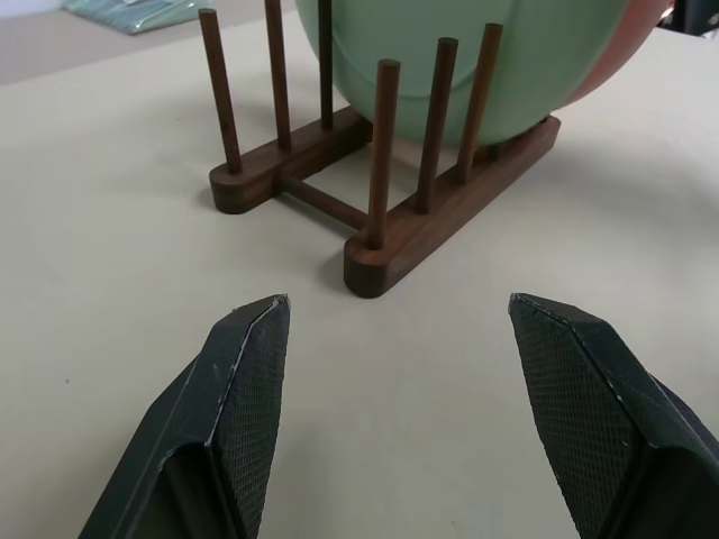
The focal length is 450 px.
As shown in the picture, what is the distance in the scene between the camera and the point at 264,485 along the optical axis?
0.252 feet

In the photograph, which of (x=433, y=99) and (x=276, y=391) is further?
(x=433, y=99)

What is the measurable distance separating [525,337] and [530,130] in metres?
0.225

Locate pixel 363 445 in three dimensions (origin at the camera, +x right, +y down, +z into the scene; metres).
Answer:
(0.001, 0.055, 0.139)

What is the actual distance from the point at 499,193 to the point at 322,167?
0.356 ft

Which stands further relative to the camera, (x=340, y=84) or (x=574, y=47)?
(x=340, y=84)

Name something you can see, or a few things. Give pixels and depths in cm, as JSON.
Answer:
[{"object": "rack", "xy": [371, 224], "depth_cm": 19.1}]

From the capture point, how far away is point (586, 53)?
19.3 centimetres

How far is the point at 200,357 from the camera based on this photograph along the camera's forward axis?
0.071 m

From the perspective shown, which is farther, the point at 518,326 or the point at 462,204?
the point at 462,204

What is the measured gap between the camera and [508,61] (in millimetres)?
202

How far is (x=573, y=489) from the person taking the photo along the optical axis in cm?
7.5

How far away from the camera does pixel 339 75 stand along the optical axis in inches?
10.30

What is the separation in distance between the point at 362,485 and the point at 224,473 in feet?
0.258

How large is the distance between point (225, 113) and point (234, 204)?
47 mm

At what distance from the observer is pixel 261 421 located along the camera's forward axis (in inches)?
3.00

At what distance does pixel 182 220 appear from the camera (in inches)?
9.10

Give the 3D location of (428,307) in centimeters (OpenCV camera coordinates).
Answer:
(3.0, 1.6, 19.4)
